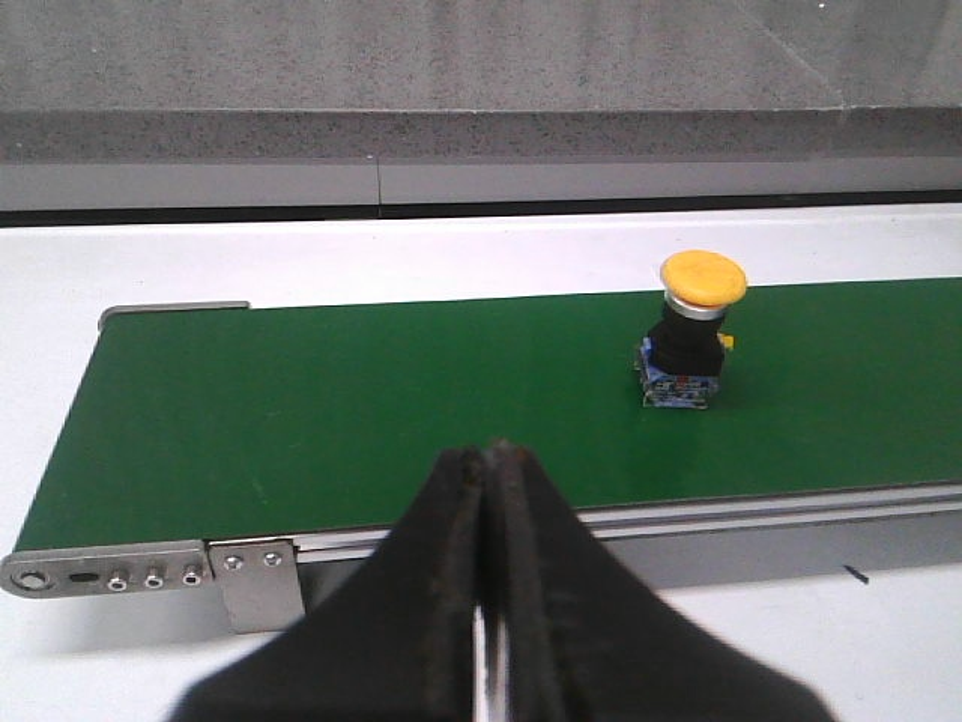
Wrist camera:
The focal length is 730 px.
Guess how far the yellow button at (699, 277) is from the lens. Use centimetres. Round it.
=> 33cm
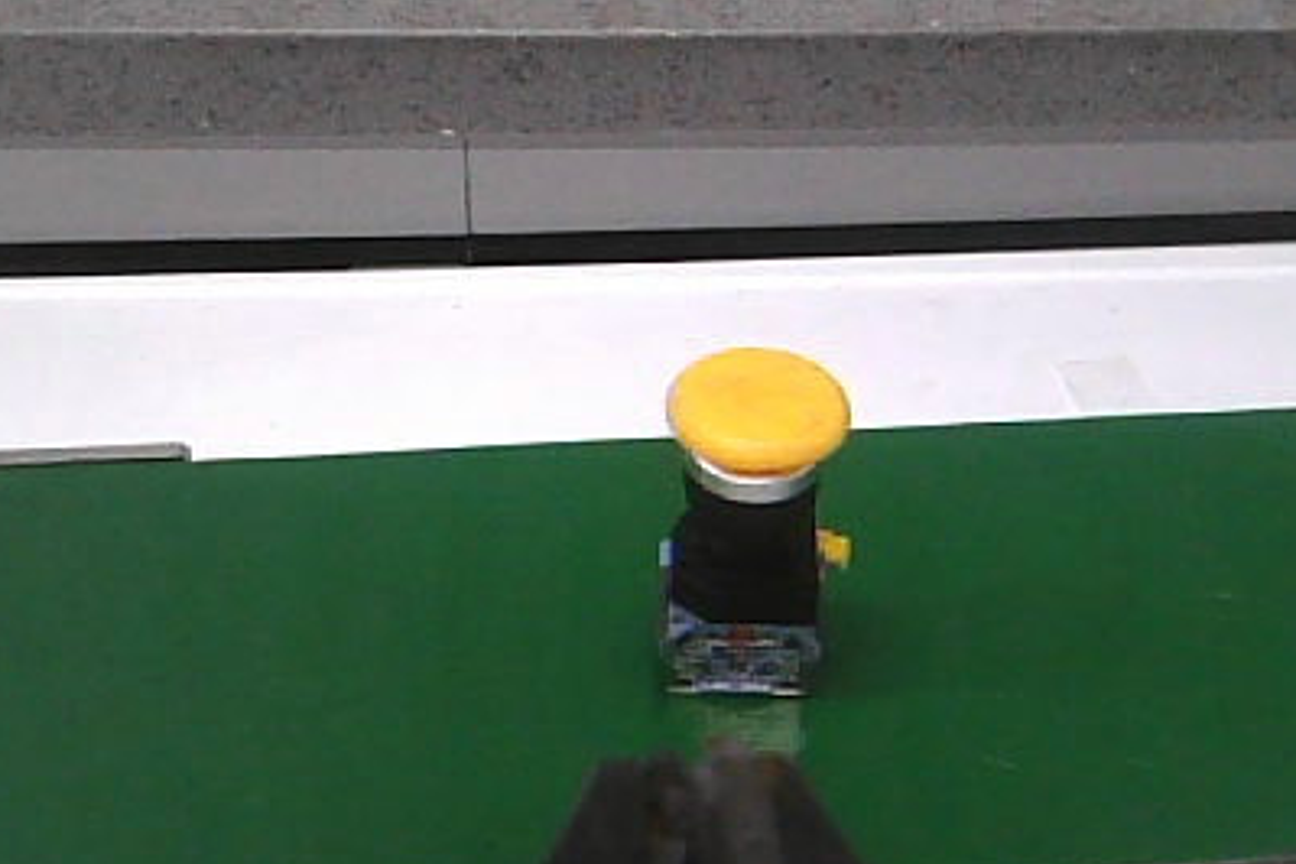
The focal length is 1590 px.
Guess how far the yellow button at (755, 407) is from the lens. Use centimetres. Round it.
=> 31cm
